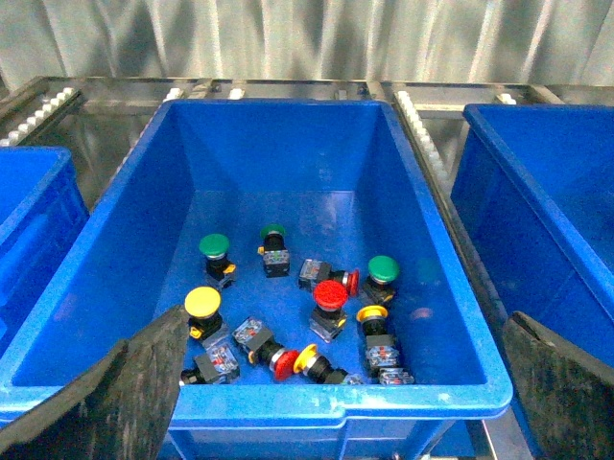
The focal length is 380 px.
Would you say pixel x=315, y=362 or pixel x=314, y=190 is farther from the camera? -> pixel x=314, y=190
Am I right that pixel x=22, y=253 is closer to the camera than pixel x=44, y=354, or not? True or false? -> False
How far is pixel x=603, y=221 to pixel x=425, y=203 in centimetres? A rough figure will do. Leave out the unit. -> 47
Could you estimate how far pixel x=148, y=412 is from the camera in centimetres? A rough figure will do. Leave out the unit. -> 8
Estimate the distance between the camera and pixel x=425, y=203. Measure in centimetres. A rough figure will do. Leave out the unit. -> 42
How far away does pixel x=603, y=221 sit from the point where this was shot in centimetres? A rough figure will do. Leave out the unit. -> 67
